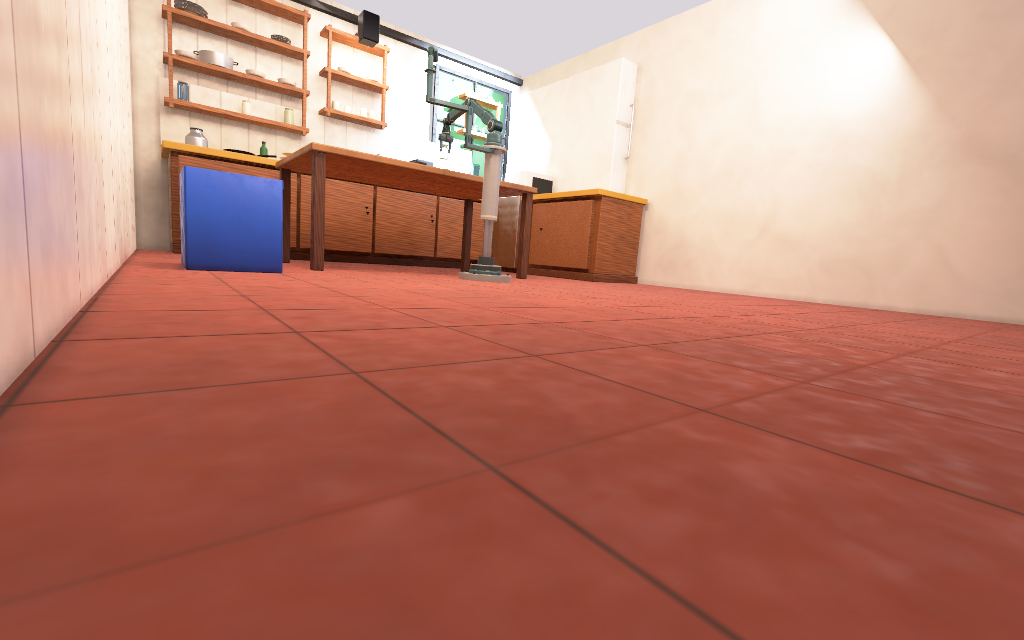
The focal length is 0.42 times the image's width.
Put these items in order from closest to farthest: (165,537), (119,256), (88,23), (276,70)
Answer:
1. (165,537)
2. (88,23)
3. (119,256)
4. (276,70)

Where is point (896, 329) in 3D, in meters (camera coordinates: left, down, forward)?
(-1.563, 0.039, 1.857)

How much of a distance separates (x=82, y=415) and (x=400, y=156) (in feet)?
18.46

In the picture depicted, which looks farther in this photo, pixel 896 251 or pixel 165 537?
pixel 896 251

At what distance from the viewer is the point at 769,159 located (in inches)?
154.08

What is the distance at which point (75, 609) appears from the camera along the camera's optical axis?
20.3 centimetres

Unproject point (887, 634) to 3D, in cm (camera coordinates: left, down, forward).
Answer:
(-18.4, 15.4, 22.4)

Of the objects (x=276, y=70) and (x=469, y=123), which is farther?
(x=276, y=70)

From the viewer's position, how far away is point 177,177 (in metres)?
3.81

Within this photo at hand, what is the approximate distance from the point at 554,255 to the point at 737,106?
2.15 meters

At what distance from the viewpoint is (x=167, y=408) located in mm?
443

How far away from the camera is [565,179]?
5495 millimetres

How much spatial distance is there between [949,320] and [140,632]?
3706mm

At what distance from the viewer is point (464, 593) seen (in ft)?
0.75

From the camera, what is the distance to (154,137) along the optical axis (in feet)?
13.67

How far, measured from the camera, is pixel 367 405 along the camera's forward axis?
49.3cm

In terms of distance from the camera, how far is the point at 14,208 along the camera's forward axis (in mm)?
506

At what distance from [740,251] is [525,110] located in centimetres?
344.9

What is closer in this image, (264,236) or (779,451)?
(779,451)

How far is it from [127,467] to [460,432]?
252mm

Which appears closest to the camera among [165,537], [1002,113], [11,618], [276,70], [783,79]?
[11,618]

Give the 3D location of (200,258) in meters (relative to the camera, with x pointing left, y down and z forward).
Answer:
(1.494, -0.295, 2.191)

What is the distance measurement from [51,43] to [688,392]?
1.13 metres
